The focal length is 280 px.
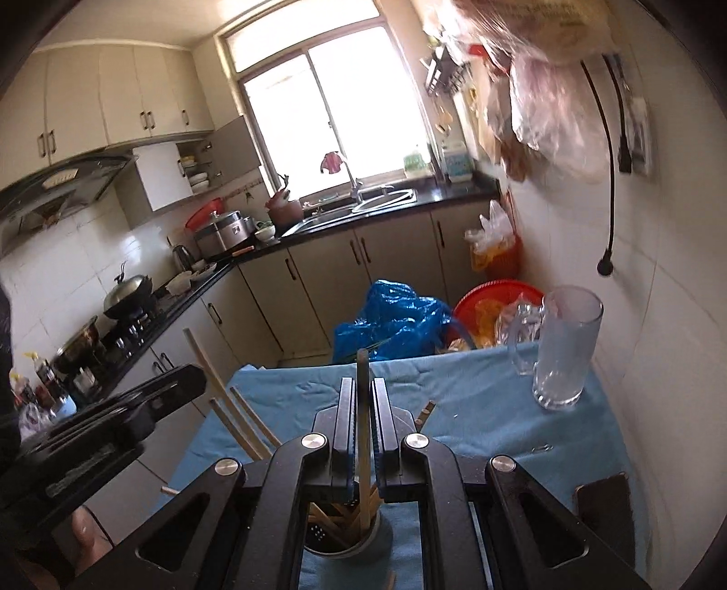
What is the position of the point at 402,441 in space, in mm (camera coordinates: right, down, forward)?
(14, 40, 79)

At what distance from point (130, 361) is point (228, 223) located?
946 mm

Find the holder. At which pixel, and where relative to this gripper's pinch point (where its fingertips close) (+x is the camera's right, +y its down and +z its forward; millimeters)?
(341, 535), offset (-18, 177, 76)

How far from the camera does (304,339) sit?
67.97 inches

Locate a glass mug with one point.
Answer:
(566, 344)

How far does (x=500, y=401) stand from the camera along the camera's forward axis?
345 millimetres

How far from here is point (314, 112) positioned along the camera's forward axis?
1.503m

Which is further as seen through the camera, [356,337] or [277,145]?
[277,145]

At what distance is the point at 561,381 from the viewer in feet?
0.915

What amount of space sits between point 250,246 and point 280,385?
46.39 inches

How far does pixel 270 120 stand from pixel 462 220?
1511 millimetres

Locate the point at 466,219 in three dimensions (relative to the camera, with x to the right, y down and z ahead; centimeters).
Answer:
(49.0, -42.3, 114.5)

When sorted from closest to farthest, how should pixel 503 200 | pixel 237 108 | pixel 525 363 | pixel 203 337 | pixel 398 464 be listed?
1. pixel 398 464
2. pixel 525 363
3. pixel 503 200
4. pixel 203 337
5. pixel 237 108

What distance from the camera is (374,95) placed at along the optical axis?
138.1 cm

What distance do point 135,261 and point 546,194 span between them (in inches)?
78.80

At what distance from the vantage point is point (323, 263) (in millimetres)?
1402

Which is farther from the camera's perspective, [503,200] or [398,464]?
[503,200]

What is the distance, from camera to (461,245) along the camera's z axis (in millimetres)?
1214

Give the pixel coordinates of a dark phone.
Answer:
(599,513)

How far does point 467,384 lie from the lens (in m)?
0.394
